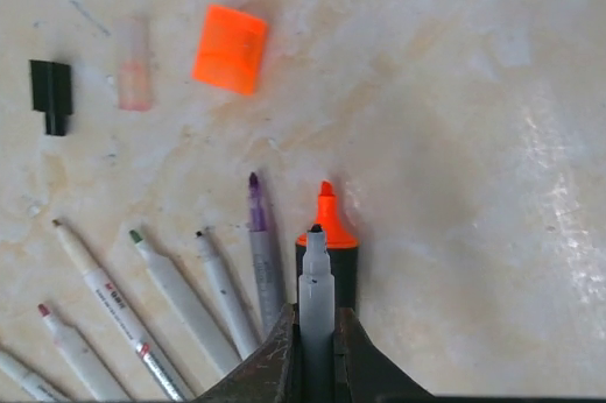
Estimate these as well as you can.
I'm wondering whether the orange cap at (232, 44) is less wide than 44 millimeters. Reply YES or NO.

YES.

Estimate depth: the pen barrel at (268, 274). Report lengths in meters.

0.209

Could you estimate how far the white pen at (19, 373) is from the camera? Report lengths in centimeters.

26.0

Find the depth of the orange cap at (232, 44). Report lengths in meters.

0.186

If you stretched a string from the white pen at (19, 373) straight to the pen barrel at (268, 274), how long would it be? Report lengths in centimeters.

17.1

